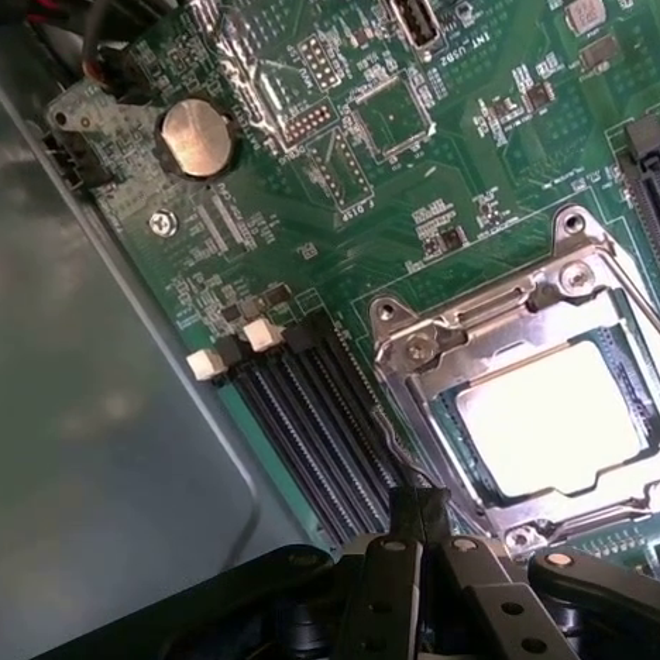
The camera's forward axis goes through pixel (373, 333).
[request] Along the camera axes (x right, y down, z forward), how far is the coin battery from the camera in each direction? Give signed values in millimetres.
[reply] (-48, -53, 149)
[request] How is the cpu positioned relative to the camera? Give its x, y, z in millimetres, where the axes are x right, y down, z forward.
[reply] (54, 25, 156)
